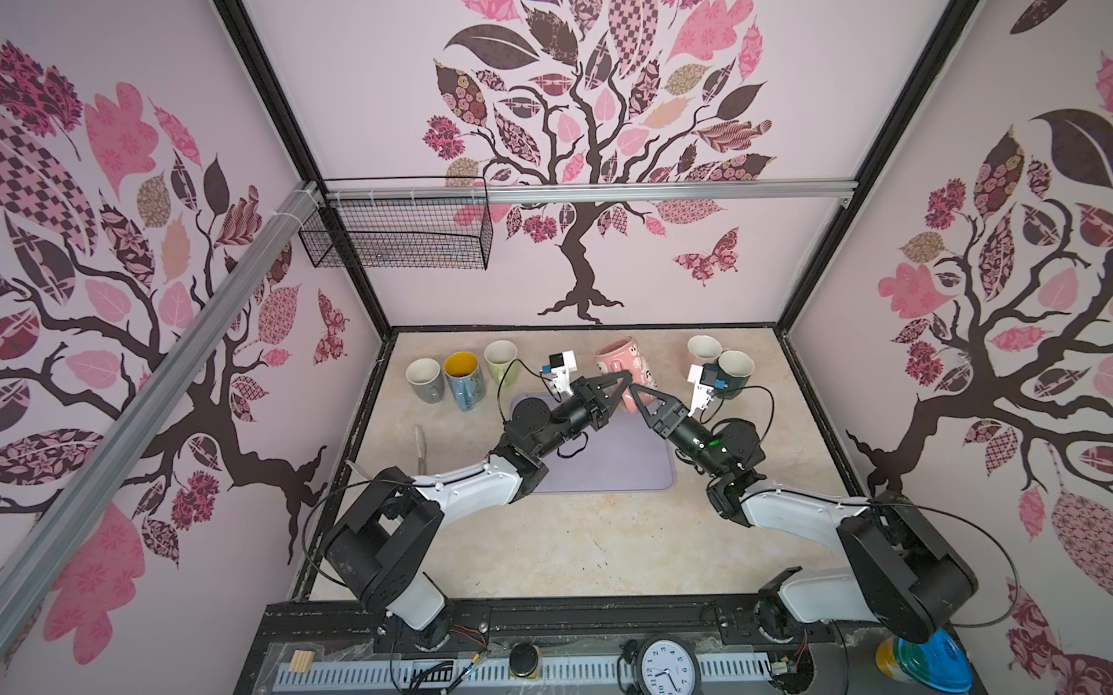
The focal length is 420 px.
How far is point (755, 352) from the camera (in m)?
1.18
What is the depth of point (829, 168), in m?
0.94
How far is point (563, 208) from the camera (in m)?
1.00
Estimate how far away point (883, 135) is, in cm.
84.5
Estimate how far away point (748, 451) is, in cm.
62.1
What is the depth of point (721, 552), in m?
0.84
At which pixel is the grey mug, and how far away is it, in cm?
(424, 374), 102.8 cm
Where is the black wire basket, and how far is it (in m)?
(410, 223), 0.969 m
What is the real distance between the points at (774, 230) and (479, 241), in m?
0.74
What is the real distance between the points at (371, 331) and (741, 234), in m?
1.05
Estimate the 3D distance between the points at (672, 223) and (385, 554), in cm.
93.0
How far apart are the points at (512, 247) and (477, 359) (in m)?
0.31
